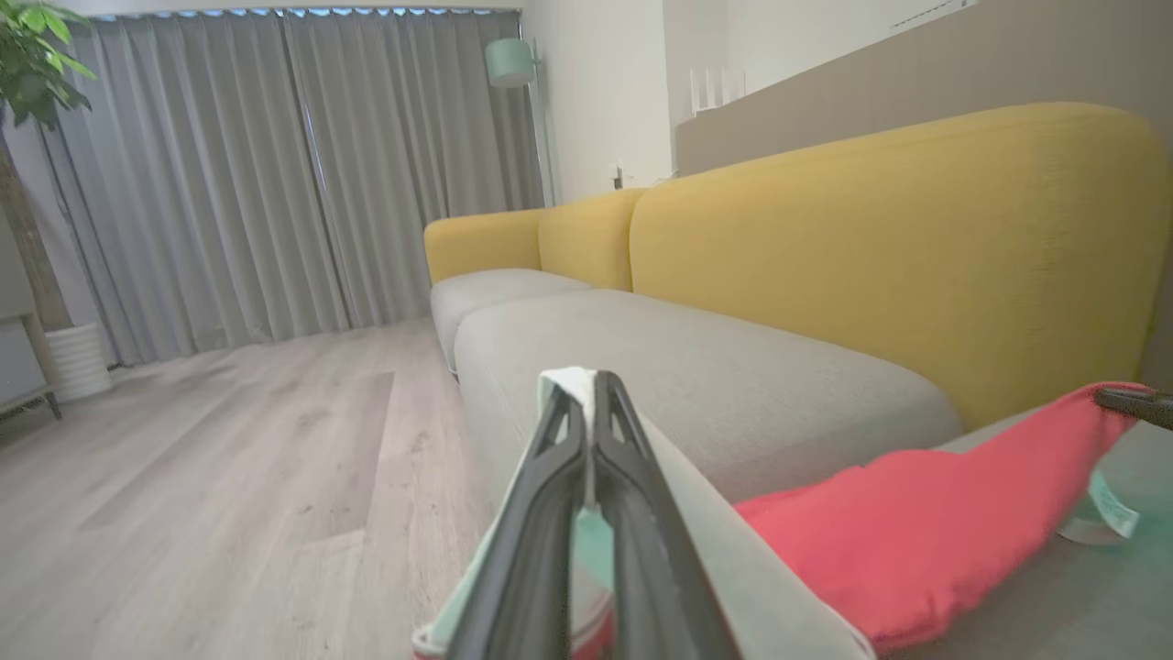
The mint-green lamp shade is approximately 1.0 ft in width.
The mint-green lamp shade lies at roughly 8.8 ft from the camera.
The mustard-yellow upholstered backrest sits 2.1 ft from the camera.
